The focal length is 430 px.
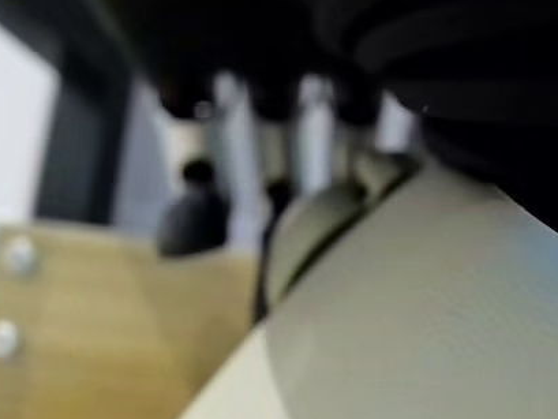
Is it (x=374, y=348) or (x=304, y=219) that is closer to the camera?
(x=374, y=348)

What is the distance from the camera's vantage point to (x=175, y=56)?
0.096 meters

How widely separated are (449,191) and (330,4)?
36 mm

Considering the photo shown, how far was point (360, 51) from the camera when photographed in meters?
0.069

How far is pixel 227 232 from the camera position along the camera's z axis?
0.435ft

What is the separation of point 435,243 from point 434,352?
0.76 inches

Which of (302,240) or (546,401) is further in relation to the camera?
(302,240)

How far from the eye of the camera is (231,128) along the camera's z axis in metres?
0.138

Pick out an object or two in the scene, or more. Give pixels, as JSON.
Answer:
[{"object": "slipper", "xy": [470, 400]}]

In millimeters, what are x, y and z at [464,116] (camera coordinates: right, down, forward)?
(28, -14, 65)

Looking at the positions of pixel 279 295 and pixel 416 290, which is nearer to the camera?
pixel 416 290

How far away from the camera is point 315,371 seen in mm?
76

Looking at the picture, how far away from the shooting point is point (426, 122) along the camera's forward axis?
3.01 inches

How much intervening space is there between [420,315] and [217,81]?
0.067 metres

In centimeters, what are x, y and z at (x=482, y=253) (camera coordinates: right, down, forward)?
(3.3, 0.7, 6.5)

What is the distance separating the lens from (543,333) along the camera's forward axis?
0.054 m

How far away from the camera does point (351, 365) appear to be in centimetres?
7.0
